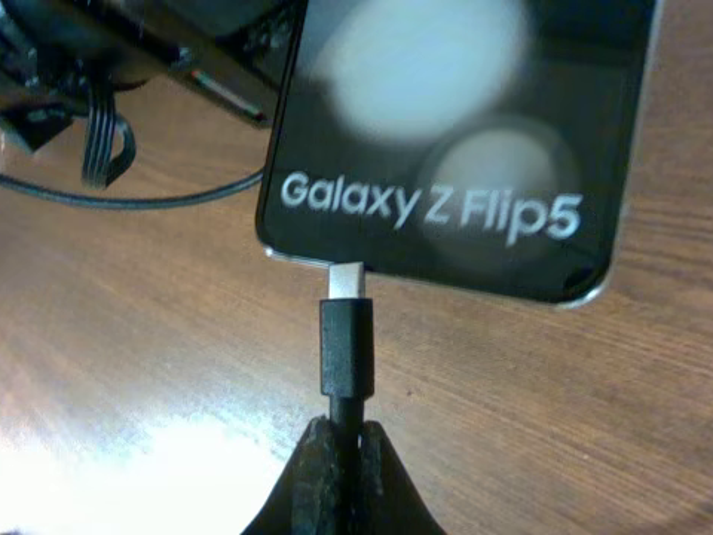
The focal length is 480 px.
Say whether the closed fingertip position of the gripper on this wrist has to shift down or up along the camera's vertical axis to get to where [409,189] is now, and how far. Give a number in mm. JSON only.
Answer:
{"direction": "up", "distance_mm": 50}

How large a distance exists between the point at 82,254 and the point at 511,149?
1.531 ft

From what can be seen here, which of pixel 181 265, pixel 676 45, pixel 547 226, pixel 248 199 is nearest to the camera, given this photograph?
pixel 547 226

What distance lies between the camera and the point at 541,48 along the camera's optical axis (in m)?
0.089

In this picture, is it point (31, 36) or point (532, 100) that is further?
point (31, 36)

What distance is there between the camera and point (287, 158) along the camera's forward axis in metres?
0.104

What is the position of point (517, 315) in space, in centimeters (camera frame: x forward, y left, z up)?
(21.7, -7.2, -2.2)

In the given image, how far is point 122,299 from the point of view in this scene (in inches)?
15.55

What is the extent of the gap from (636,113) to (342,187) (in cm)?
5.4

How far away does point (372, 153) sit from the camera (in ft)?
0.320

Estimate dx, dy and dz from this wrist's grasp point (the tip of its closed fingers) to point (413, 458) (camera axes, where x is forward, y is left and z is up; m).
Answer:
(0.130, -0.028, -0.055)

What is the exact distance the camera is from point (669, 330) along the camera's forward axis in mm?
184

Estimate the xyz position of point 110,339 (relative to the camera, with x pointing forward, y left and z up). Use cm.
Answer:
(38.9, 19.9, -5.9)

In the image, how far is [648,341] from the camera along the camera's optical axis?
7.35 inches

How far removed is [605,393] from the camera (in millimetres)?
190

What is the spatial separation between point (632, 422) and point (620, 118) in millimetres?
144

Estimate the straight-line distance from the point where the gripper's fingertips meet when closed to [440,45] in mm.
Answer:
81

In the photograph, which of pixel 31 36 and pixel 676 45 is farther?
pixel 676 45

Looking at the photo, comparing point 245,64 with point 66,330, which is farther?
point 66,330

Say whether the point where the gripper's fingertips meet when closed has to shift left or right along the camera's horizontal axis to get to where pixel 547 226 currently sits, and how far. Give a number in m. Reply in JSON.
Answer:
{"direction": "right", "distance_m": 0.034}

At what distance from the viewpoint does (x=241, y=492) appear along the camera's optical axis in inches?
10.78

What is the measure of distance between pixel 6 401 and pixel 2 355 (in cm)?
5.7

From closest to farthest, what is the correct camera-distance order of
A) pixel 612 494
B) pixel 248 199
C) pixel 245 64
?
pixel 245 64 < pixel 612 494 < pixel 248 199

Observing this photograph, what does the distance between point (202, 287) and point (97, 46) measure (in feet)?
0.756

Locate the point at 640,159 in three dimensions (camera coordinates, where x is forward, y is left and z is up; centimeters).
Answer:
(20.6, -12.2, 4.6)

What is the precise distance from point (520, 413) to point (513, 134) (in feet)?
0.494

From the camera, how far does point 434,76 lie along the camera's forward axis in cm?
9.5
